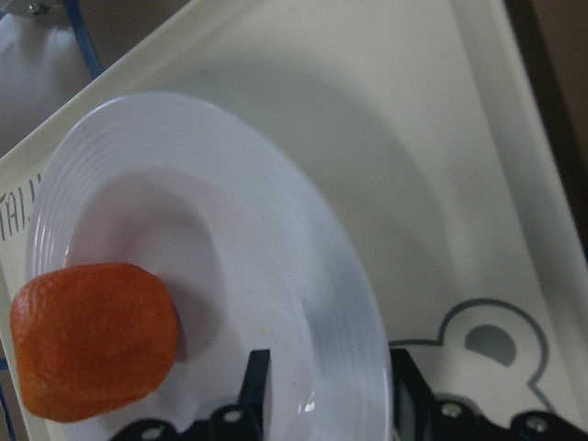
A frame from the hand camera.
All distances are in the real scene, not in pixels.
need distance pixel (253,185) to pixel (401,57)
About 7.1 cm

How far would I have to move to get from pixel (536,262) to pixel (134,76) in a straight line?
About 20.7 cm

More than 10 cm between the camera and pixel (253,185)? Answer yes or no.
Yes

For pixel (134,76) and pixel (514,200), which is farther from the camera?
Pixel (134,76)

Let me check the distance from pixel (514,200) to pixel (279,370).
About 12.2 cm

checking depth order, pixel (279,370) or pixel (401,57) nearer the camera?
Pixel (401,57)

